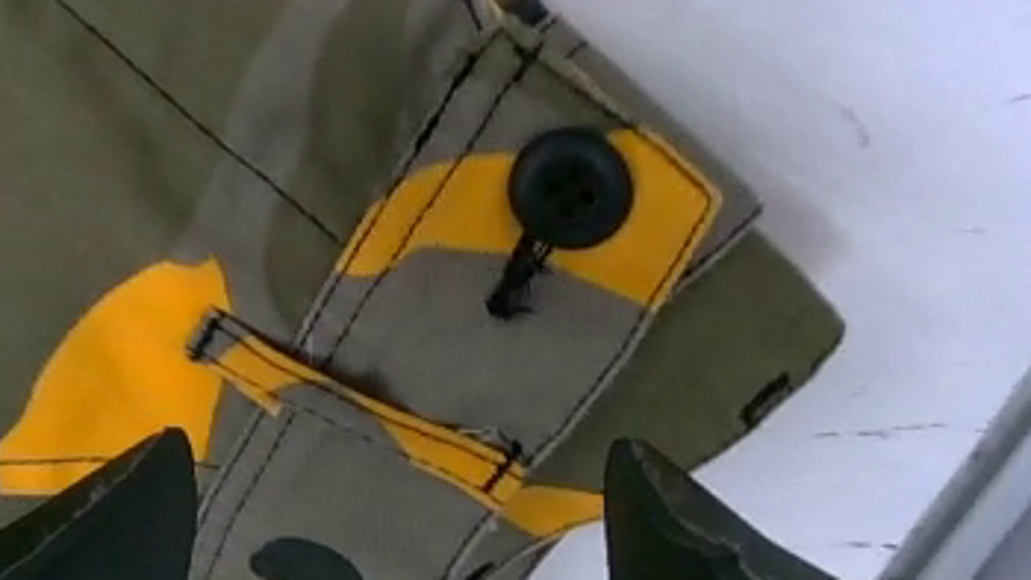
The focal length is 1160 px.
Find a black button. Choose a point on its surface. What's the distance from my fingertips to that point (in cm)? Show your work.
Where the fingertips would meet: pixel (396, 464), depth: about 14.9 cm
Black button: pixel (572, 186), depth: about 17.8 cm
Forward = object depth - fingertip depth = 17.8 - 14.9 = 2.9 cm
Right of the fingertips: about 2.6 cm
Down from the fingertips: about -3.9 cm
Total distance = sqrt(forward^2 + right^2 + down^2) = sqrt(2.9^2 + 2.6^2 + (-3.9)^2) = 5.5 cm
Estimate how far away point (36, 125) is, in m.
0.182
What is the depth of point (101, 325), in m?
0.200
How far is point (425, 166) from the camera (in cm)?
18.2
